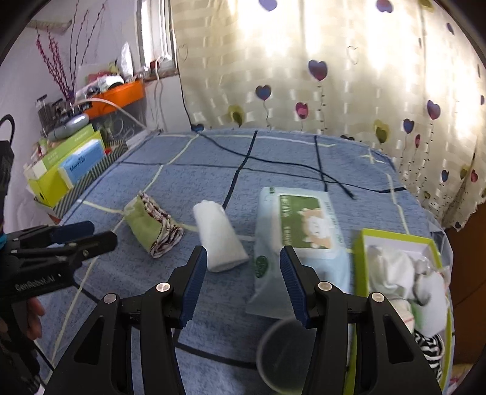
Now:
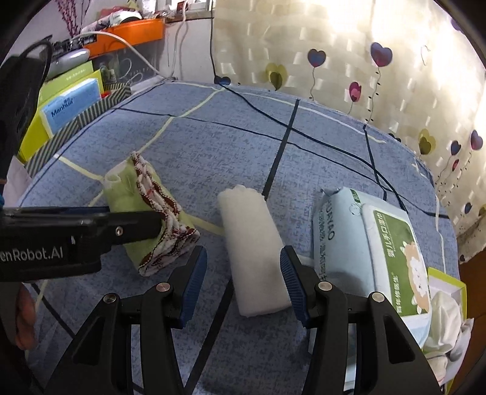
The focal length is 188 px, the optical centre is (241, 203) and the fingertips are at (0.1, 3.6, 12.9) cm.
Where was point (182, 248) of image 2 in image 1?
[174, 240]
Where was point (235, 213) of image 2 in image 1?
[203, 216]
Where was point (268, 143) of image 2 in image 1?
[227, 172]
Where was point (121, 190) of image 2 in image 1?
[136, 214]
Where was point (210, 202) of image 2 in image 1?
[190, 214]
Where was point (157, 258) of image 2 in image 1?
[159, 245]
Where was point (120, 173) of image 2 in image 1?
[133, 204]
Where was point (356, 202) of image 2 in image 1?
[270, 193]
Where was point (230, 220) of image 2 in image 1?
[200, 220]
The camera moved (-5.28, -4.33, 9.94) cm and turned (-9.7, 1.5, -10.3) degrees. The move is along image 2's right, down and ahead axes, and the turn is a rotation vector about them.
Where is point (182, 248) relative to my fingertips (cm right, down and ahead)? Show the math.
In image 1: (174, 240)
Lens distortion: small
With the camera's turn undone = (174, 240) rotated by (9.7, -1.5, 10.3) degrees = (167, 195)
Disparity in y = 195 - 248 = -53 px
Pixels from centre = 195 - 203 = -8 px
Depth = (focal length * move down - pixels from centre * move ahead) / disparity = (188 * (-4.33) - (-8) * 9.94) / (-53) = (-814.04 - (-79.52)) / (-53) = -734.52 / (-53) = 13.9 cm
Right of the camera ≈ -4.6 cm
Down from the camera ≈ 3.5 cm
From the fingertips = (right, down, depth) - fingertips = (-4.6, 3.5, 13.9) - (0.1, 3.6, 12.9) = (-4.7, -0.1, 1.0) cm
Between the fingers? maybe
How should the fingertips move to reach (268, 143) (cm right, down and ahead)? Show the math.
In image 1: (227, 172)
Lens distortion: small
With the camera's turn undone = (227, 172) rotated by (9.7, -1.5, 10.3) degrees = (230, 136)
Disparity in x = 230 - 268 = -38 px
Pixels from centre = 230 - 241 = -11 px
Depth = (focal length * move right - pixels from centre * move ahead) / disparity = (188 * (-5.28) - (-11) * 9.94) / (-38) = (-992.64 - (-109.34)) / (-38) = -883.3 / (-38) = 23.2 cm
Right of the camera ≈ 3.4 cm
Down from the camera ≈ -7.9 cm
From the fingertips = (right, down, depth) - fingertips = (3.4, -7.9, 23.2) - (0.1, 3.6, 12.9) = (3.3, -11.5, 10.3) cm
Between the fingers? no
